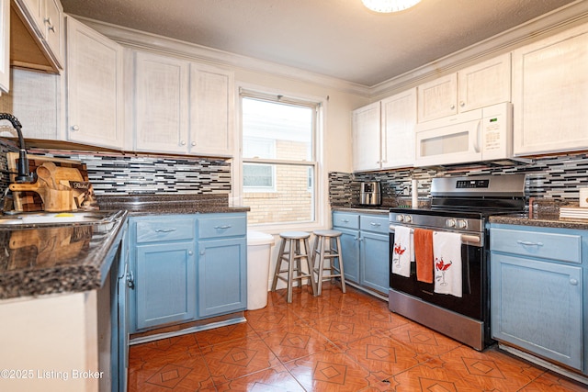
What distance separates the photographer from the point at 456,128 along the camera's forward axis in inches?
100

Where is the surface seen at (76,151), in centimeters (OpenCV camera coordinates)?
(-168, -35, 234)

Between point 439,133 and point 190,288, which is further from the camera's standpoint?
point 439,133

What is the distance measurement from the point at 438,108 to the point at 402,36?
703mm

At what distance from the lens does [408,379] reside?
1709mm

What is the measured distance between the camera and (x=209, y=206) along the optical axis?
2.86 m

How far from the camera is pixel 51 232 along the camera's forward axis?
886 mm

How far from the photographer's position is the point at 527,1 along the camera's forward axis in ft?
6.87

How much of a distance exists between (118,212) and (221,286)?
3.13 ft

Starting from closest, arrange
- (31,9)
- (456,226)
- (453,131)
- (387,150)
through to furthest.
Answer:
(31,9)
(456,226)
(453,131)
(387,150)

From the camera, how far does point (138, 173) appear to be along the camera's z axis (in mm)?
2582

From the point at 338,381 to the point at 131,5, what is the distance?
2.82 m

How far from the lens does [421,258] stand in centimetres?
231

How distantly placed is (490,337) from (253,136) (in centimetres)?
265

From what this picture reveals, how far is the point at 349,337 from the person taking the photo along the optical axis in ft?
7.20

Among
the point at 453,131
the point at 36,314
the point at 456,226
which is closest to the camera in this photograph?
the point at 36,314

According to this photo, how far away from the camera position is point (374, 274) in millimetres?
2928

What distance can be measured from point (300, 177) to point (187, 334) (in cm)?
199

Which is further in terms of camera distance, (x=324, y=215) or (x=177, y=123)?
(x=324, y=215)

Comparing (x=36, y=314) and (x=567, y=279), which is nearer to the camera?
(x=36, y=314)

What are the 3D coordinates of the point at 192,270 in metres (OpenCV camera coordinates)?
(-0.75, 0.55, 2.24)

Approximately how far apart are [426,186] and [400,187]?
0.34 m

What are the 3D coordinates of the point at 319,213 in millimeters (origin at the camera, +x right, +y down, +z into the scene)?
(297, 205, 3551)
